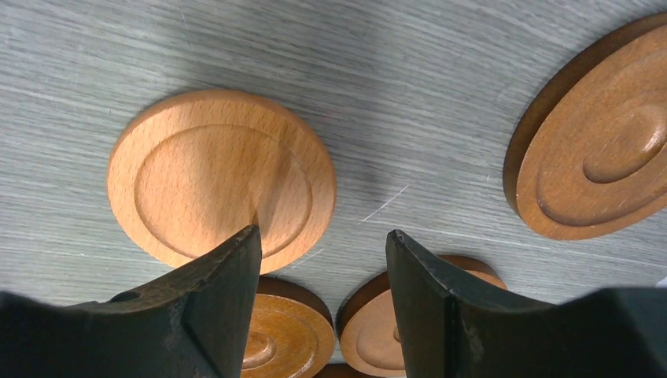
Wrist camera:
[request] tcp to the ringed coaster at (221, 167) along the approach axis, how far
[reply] 0.9 cm
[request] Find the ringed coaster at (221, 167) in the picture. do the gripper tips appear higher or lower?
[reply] Lower
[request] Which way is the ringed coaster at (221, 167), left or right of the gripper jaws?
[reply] Left
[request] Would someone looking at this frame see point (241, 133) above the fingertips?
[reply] Yes
